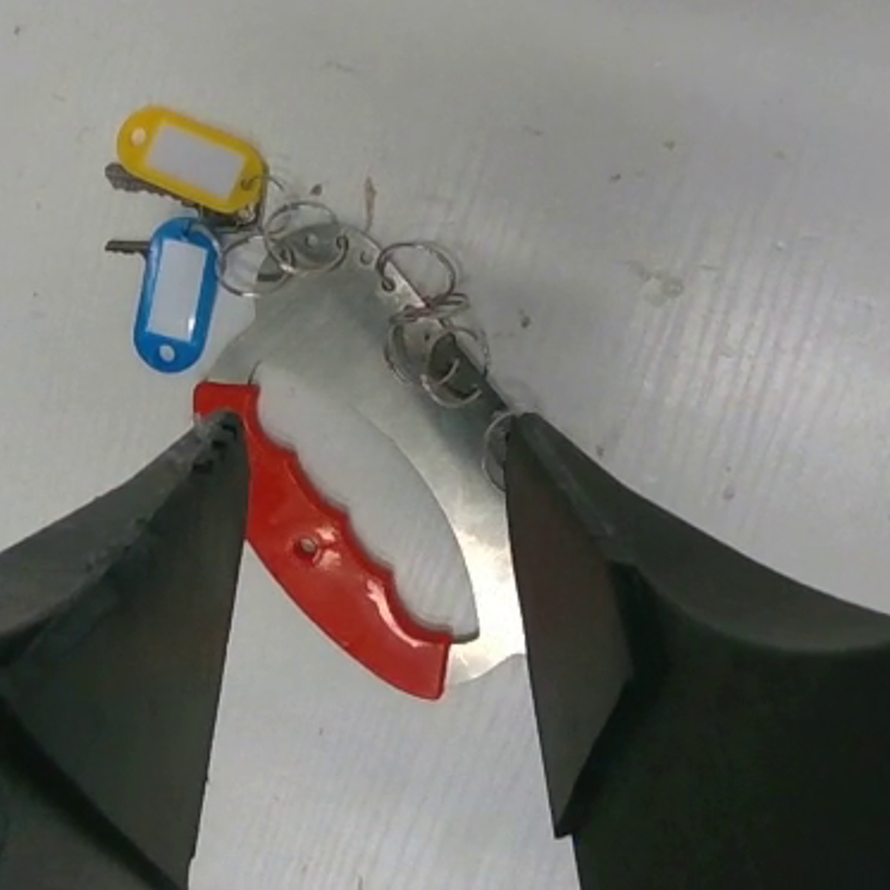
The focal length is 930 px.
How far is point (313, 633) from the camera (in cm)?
28.7
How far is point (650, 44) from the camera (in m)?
0.255
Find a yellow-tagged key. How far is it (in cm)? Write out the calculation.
Position in the image: (182, 156)
Endpoints: (177, 196), (206, 126)
Size in the image = sqrt((206 - 177)^2 + (196 - 126)^2) = 76 px
Real size: about 2.3 cm
Depth = focal length * real size / size in the image = 930 * 2.3 / 76 = 28.1 cm
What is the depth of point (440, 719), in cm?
28.1
